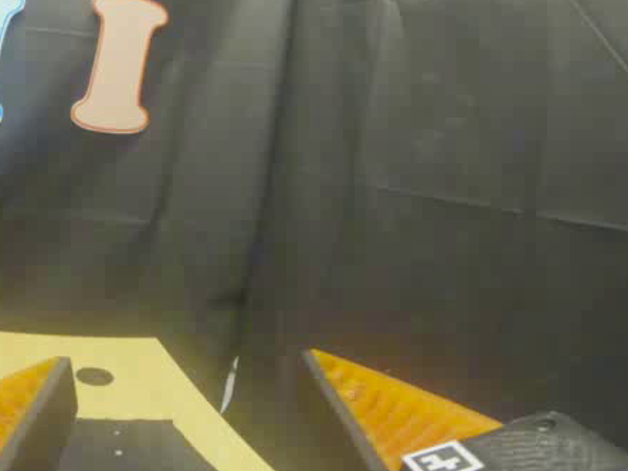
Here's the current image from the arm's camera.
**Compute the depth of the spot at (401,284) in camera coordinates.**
0.705 m.

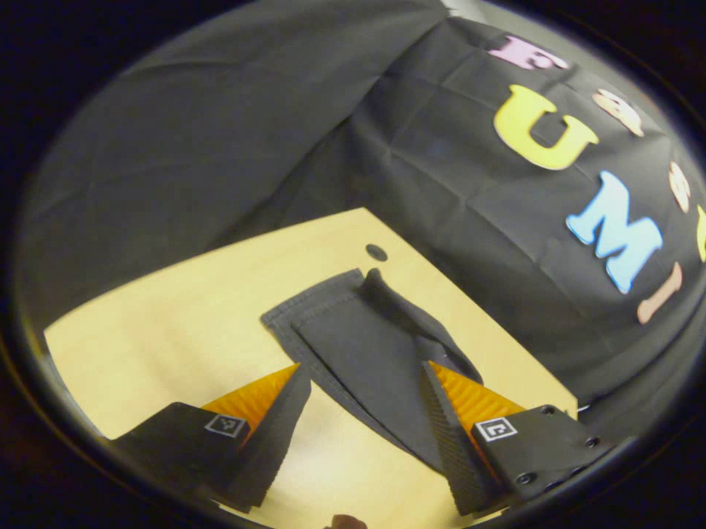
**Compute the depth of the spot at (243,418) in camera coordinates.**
0.071 m.

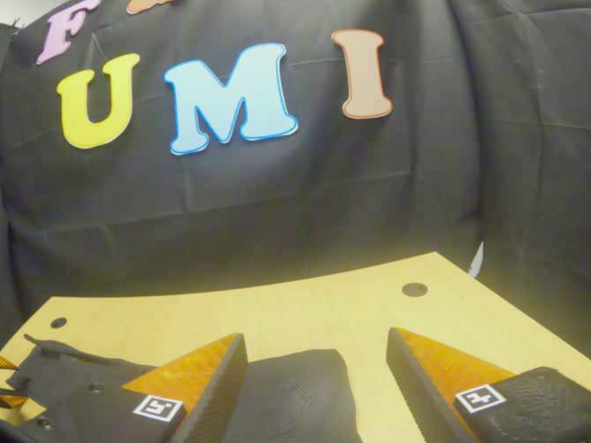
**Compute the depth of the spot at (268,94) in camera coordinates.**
0.654 m.

